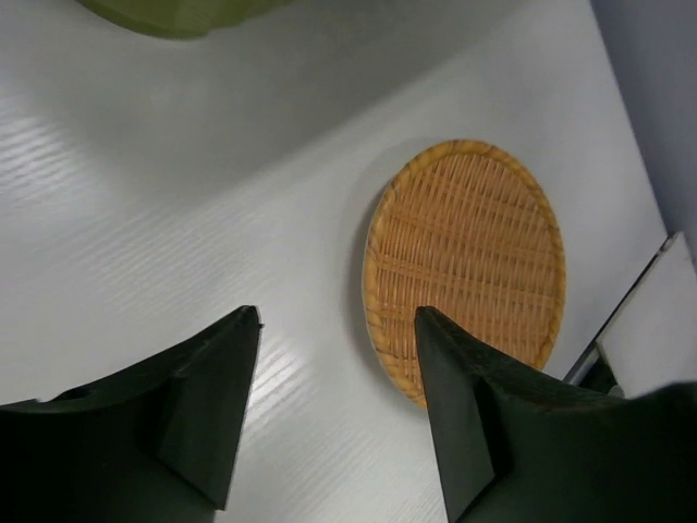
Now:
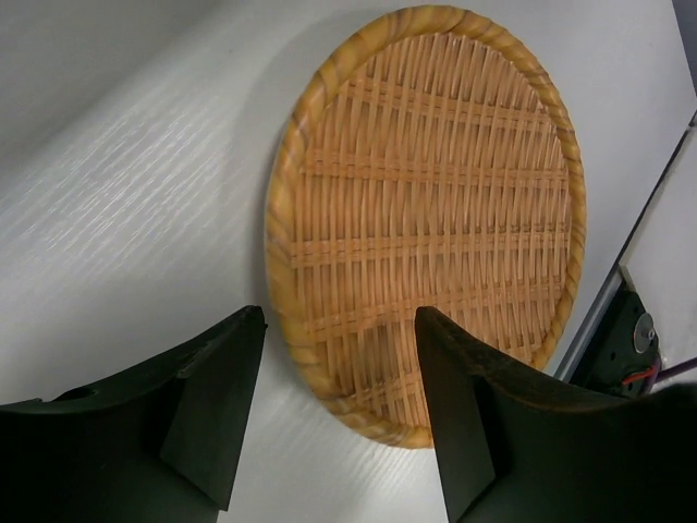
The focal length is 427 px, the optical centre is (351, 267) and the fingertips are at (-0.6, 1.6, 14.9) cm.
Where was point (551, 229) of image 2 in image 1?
[540, 292]
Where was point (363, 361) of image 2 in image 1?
[405, 341]
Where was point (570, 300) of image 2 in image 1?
[550, 345]
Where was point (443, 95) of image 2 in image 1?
[474, 190]
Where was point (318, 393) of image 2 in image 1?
[377, 350]
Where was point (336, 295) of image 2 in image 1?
[396, 292]
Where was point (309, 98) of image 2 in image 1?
[402, 176]
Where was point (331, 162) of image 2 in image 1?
[405, 214]
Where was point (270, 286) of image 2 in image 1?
[363, 271]
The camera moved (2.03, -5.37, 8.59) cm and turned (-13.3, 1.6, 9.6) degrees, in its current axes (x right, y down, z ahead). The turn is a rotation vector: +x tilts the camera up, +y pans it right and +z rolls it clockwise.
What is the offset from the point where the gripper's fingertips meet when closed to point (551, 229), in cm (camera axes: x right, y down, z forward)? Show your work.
In image 1: (540, 292)
Lens distortion: small
Without the rotation = (540, 292) rotated by (13.3, -1.6, -9.6) degrees = (523, 161)
Disparity in y = 161 - 229 = -68 px
Pixels from centre = 161 - 267 = -106 px
Depth = (focal length · move down - pixels from centre · move ahead) / disparity = (427 · (-5.37) - (-106) · 8.59) / (-68) = (-2292.99 - (-910.54)) / (-68) = -1382.45 / (-68) = 20.3 cm
Right of the camera = (x - centre x) · depth / focal length = (551 - 351) · 20.3 / 427 = 9.5 cm
Down from the camera = (y - centre y) · depth / focal length = (229 - 267) · 20.3 / 427 = -1.8 cm
Offset = (right, down, depth) - fingertips = (9.5, -1.8, 20.3) - (-0.6, 1.6, 14.9) = (10.1, -3.4, 5.4) cm
Between the fingers? no
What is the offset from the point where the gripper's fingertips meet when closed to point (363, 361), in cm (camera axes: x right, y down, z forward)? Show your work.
In image 1: (405, 341)
Lens distortion: small
Without the rotation = (405, 341) rotated by (13.3, -1.6, -9.6) degrees = (396, 233)
Disparity in y = 233 - 361 = -128 px
Pixels from centre = 233 - 267 = -34 px
Depth = (focal length · move down - pixels from centre · move ahead) / disparity = (427 · (-5.37) - (-34) · 8.59) / (-128) = (-2292.99 - (-292.06)) / (-128) = -2000.93 / (-128) = 15.6 cm
Right of the camera = (x - centre x) · depth / focal length = (363 - 351) · 15.6 / 427 = 0.4 cm
Down from the camera = (y - centre y) · depth / focal length = (361 - 267) · 15.6 / 427 = 3.4 cm
Offset = (right, down, depth) - fingertips = (0.4, 3.4, 15.6) - (-0.6, 1.6, 14.9) = (1.0, 1.8, 0.7) cm
Between the fingers? maybe
